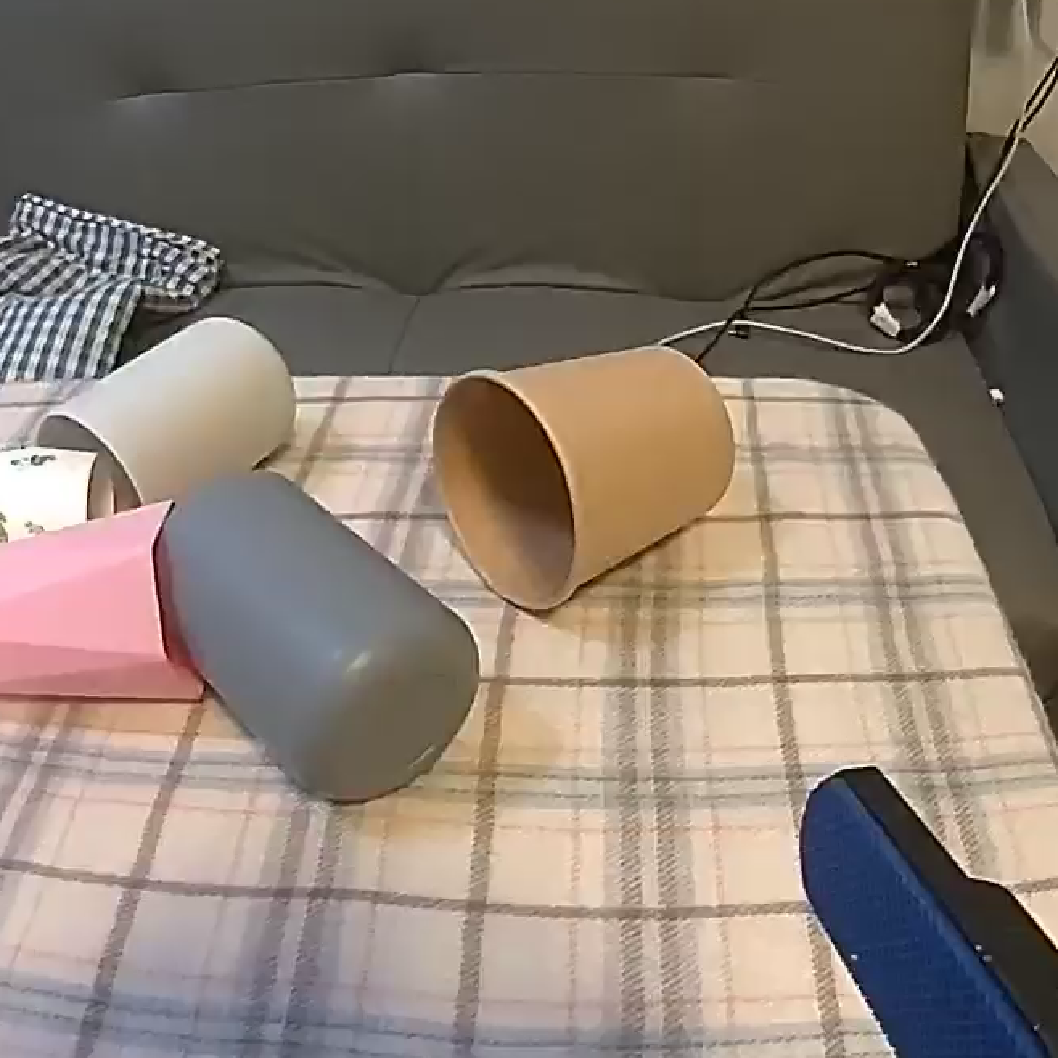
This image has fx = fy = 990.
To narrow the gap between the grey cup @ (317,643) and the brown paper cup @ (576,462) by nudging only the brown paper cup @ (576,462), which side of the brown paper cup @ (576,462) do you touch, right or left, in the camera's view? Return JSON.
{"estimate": "right"}
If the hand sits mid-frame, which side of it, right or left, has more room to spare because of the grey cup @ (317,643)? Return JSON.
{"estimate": "right"}
